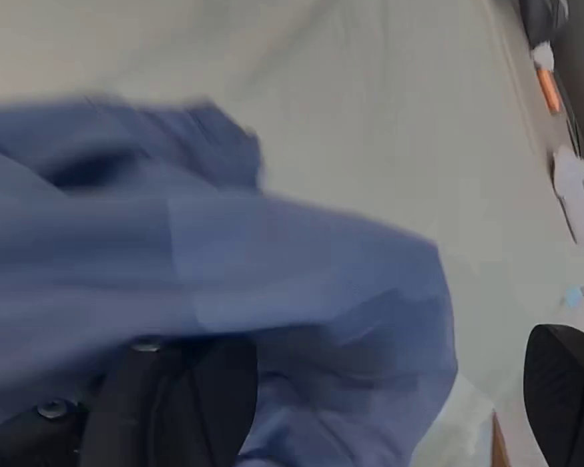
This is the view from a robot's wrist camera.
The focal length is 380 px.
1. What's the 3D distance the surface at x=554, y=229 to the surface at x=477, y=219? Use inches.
7.6 inches
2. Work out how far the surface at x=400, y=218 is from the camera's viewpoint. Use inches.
10.0 inches
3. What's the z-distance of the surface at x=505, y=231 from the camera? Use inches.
12.9 inches
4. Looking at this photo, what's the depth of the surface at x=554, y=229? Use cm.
39.9 centimeters
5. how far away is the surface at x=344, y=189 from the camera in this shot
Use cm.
22.8 centimeters
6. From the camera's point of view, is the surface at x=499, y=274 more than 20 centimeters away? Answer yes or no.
yes
